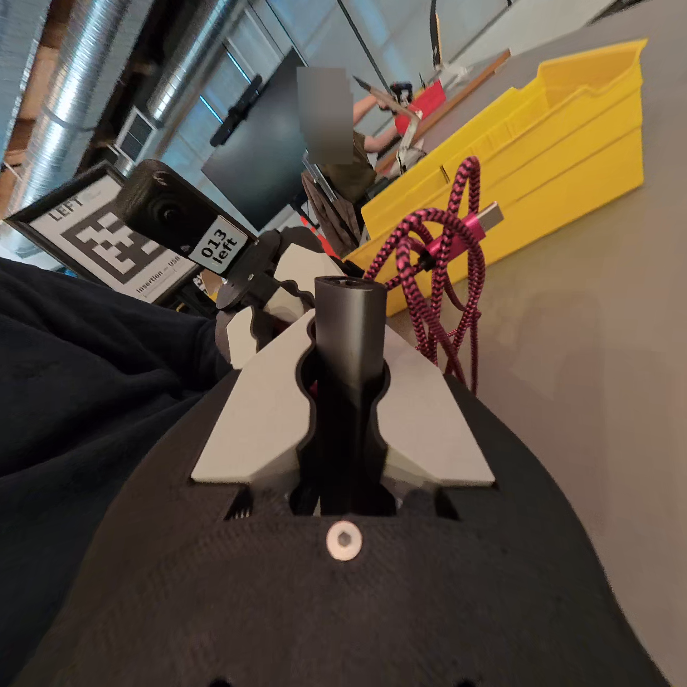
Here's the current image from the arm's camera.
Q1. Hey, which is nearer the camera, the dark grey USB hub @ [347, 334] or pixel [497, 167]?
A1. The dark grey USB hub @ [347, 334]

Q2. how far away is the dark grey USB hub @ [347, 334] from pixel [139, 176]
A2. 177 millimeters

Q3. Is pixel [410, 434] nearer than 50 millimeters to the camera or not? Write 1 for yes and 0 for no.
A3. 0

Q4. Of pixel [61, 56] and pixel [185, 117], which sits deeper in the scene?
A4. Pixel [185, 117]

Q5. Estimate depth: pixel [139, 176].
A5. 171 millimeters

